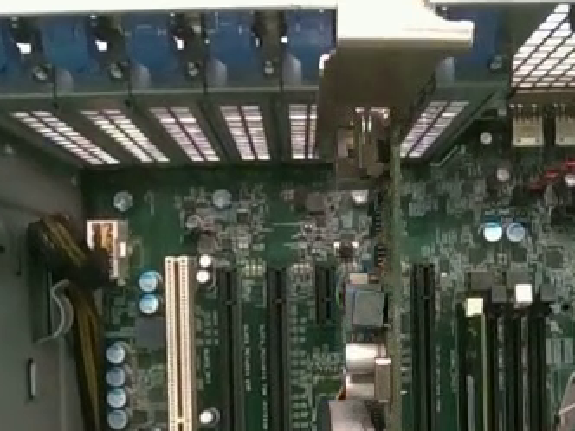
1. how far away is pixel (416, 146) from the camera in this shot
Report lengths in cm. Digits only.
26.2
2. closer to camera: pixel (177, 128) or pixel (317, 184)?
pixel (177, 128)
3. Camera-to-pixel (180, 139) range? Report lengths in cm. Digits only.
24.2
4. How far apart are pixel (416, 146) and pixel (180, 139) in real space, point to point? Report lengths in cm. Digits only.
8.8
5. Tell me which of pixel (6, 127) and pixel (200, 333) is more distant from the lens.
pixel (200, 333)
6. i need the depth for pixel (477, 424)
Report lengths in cm. Digits only.
27.7
7. How far apart are pixel (6, 127) and pixel (200, 333) in real space, point to point? Report lengths in cm. Digits only.
11.5
